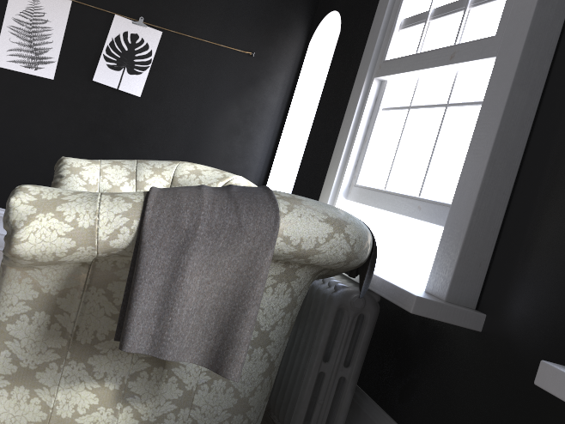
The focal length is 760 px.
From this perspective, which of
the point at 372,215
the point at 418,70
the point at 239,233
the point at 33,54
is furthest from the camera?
the point at 33,54

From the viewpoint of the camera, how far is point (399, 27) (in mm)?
4286

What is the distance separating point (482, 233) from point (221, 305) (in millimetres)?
1148

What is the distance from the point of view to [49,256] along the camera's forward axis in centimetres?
211

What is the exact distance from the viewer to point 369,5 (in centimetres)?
520

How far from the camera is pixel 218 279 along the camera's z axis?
2.21 metres

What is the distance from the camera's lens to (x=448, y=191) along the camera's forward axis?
10.8ft

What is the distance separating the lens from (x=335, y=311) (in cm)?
329

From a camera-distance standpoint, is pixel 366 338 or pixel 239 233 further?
pixel 366 338

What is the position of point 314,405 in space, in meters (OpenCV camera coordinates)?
(0.14, 0.86, 3.41)

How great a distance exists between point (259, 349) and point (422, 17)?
222 cm

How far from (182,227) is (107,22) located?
448 cm

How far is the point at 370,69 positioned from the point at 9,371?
9.32ft

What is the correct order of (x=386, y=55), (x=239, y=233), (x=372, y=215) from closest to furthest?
(x=239, y=233) → (x=386, y=55) → (x=372, y=215)

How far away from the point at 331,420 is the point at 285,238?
146 cm

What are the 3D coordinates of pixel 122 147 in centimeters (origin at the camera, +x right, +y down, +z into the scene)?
(-133, -54, 631)

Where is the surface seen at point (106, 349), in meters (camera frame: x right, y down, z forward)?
(-0.54, 0.42, 2.35)

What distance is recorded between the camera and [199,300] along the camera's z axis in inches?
86.7

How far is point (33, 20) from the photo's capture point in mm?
6035

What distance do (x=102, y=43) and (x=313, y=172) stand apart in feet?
7.12

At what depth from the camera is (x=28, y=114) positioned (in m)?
6.10

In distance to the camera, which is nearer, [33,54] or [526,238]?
[526,238]

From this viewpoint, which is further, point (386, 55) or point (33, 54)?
point (33, 54)
